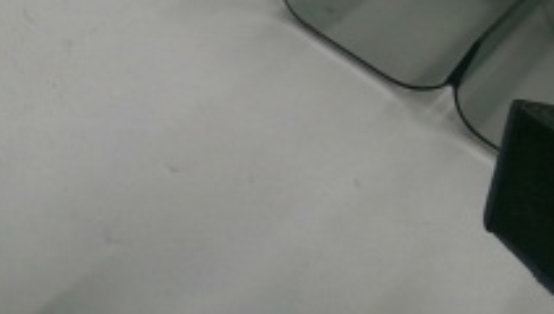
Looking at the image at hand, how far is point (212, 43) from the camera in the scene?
0.537 ft

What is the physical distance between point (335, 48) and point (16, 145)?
0.313 feet

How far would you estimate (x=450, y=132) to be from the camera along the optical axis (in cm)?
16.3

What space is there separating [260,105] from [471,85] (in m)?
0.06

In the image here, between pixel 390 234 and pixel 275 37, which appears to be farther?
pixel 275 37

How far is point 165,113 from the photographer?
5.68 inches

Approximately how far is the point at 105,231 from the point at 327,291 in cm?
5.0

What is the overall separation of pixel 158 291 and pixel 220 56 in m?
0.07

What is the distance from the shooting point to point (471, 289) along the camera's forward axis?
0.14m

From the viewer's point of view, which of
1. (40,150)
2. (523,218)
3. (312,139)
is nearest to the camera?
(523,218)

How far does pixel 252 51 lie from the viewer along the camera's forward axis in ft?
0.54

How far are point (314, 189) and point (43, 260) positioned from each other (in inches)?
2.58

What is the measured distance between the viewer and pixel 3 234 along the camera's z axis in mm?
113

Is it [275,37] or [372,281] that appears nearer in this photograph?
[372,281]

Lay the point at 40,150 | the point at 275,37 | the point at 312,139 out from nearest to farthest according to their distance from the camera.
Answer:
the point at 40,150
the point at 312,139
the point at 275,37

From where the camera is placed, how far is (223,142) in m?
0.14

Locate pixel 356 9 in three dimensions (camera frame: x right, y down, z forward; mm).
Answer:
(21, -41, 161)

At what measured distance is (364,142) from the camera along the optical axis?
154mm

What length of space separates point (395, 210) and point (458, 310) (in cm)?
2.6

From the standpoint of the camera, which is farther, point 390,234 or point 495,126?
point 495,126

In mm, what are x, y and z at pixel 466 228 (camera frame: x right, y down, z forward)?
(44, 17, 144)

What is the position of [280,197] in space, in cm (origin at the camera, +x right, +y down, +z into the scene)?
(0.1, 1.0, 13.7)

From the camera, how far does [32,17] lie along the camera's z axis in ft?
0.51
